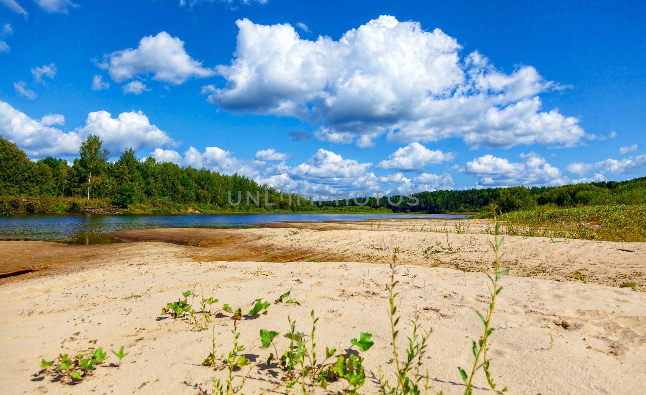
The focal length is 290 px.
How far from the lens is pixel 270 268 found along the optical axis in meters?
7.72

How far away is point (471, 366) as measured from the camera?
2.76 m

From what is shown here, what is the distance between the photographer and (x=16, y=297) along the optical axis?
5606 mm

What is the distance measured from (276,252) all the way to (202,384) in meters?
11.3

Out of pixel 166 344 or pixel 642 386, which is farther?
pixel 166 344

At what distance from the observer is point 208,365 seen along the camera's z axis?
2.83 metres

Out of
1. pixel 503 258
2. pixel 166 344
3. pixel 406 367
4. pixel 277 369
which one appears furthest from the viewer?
pixel 503 258

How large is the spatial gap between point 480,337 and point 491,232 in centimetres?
1425

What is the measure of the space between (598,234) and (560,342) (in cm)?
1354

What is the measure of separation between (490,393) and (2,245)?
72.2ft

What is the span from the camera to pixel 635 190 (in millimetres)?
29743

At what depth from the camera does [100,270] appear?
8.42 meters

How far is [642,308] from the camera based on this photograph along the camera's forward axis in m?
4.07

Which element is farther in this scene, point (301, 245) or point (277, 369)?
point (301, 245)

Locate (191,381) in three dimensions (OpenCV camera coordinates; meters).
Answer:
(-1.16, 1.63, 2.58)

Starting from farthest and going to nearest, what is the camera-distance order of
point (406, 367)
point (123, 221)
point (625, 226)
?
1. point (123, 221)
2. point (625, 226)
3. point (406, 367)

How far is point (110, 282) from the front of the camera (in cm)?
668

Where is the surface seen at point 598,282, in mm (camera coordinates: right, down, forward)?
(5887, 1811, 6287)

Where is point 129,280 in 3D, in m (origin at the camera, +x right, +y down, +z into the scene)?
(-4.50, 1.94, 6.82)

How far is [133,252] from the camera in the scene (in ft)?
43.5

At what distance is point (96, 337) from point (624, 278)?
31.6ft

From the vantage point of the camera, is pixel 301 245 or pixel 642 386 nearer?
pixel 642 386

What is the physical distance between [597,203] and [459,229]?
26.5 metres
